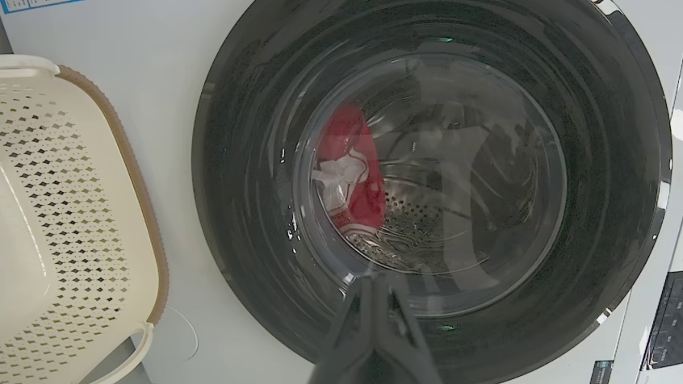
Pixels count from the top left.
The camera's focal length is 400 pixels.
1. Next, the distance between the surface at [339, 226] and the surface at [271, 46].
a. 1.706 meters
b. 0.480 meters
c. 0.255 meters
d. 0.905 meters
c. 0.255 meters
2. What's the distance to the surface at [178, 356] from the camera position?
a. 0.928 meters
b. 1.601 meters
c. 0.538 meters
c. 0.538 meters
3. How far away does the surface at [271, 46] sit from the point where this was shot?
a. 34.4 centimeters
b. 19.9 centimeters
a. 34.4 centimeters
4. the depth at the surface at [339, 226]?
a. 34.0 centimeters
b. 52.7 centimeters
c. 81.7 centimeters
b. 52.7 centimeters
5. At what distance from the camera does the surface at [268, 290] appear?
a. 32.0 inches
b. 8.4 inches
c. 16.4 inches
c. 16.4 inches
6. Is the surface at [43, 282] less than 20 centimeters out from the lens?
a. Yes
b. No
b. No
